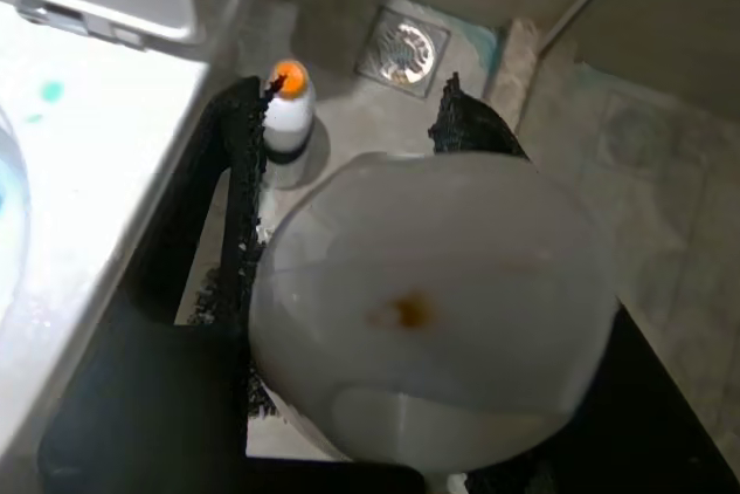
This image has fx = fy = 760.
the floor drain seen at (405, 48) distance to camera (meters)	0.996
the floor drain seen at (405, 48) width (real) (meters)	0.098
